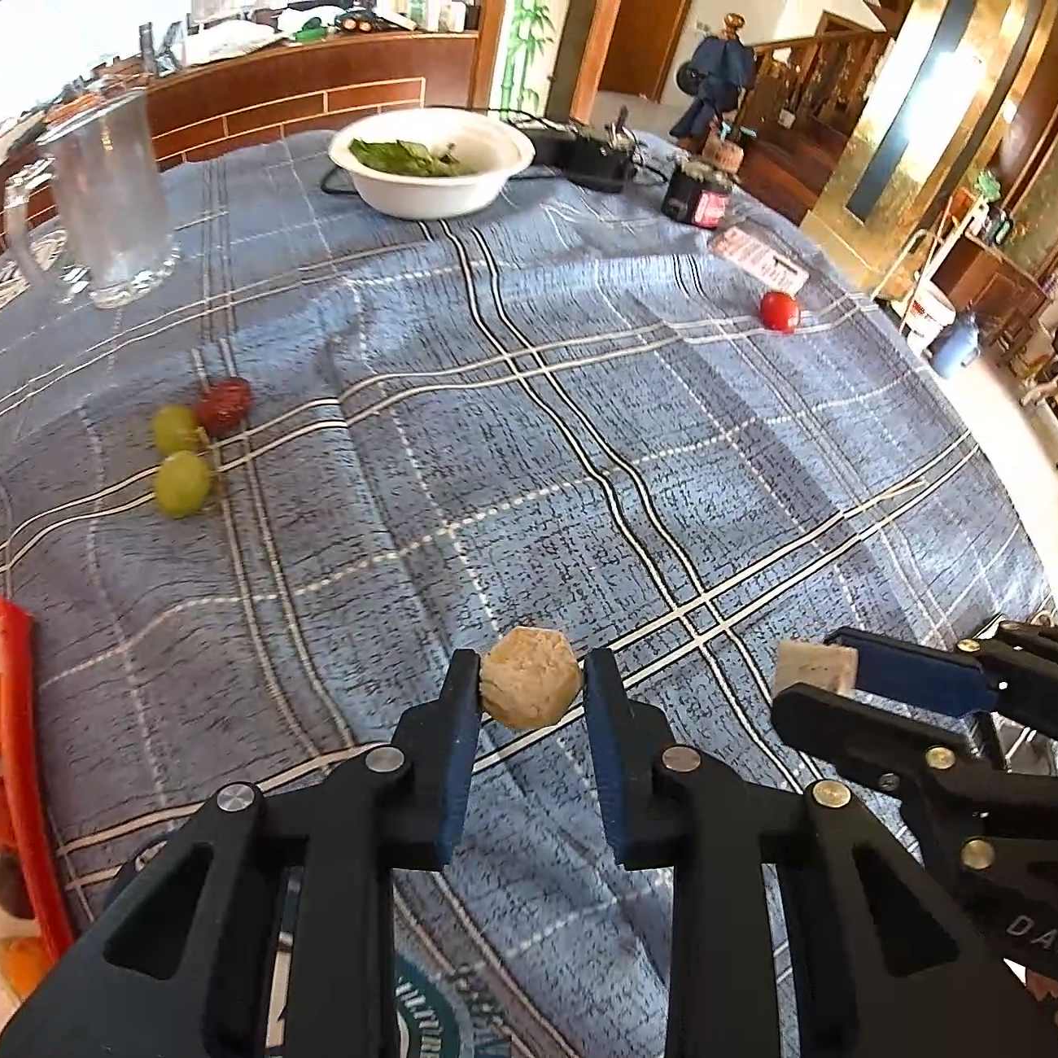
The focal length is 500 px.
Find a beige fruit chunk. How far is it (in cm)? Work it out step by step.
Position in the image: (531, 677)
Endpoints: (479, 678), (580, 678)
Span in the image = 580 - 479 = 101 px
Real span ~ 2.3 cm
Depth = focal length * real span / span in the image = 500 * 2.3 / 101 = 11.4 cm
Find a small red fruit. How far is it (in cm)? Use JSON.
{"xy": [228, 402], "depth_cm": 19.4}
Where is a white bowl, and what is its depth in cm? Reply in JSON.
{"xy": [495, 148], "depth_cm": 31.1}
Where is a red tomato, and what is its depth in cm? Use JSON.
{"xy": [780, 310], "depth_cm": 30.3}
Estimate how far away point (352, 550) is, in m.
0.186
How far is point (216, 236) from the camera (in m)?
0.279
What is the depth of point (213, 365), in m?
0.199
